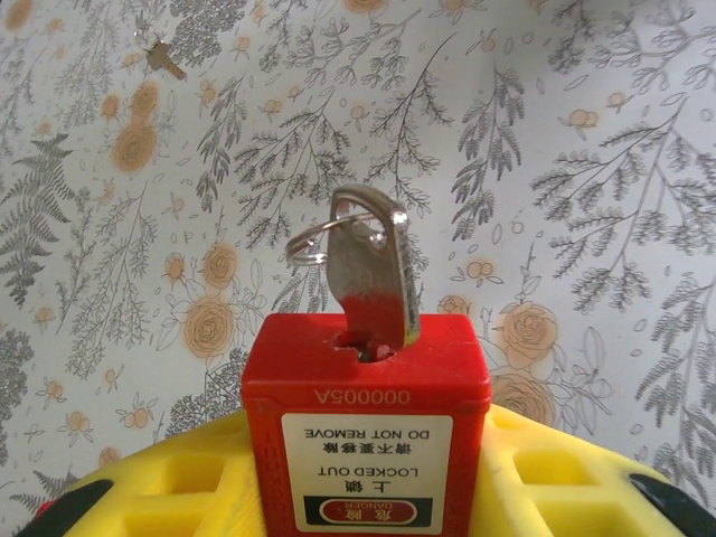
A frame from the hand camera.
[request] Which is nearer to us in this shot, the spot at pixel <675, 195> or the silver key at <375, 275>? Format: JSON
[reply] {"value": "silver key at <375, 275>"}
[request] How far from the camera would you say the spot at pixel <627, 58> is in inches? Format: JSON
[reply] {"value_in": 9.2}
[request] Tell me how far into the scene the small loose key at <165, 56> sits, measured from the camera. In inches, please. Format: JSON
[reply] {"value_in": 14.3}
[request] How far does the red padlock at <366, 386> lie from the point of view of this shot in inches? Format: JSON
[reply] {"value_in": 2.5}
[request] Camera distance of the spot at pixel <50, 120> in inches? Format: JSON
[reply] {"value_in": 15.7}
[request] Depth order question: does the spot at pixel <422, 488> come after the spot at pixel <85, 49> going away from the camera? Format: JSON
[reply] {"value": false}
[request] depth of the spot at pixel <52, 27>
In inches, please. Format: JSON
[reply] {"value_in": 17.0}
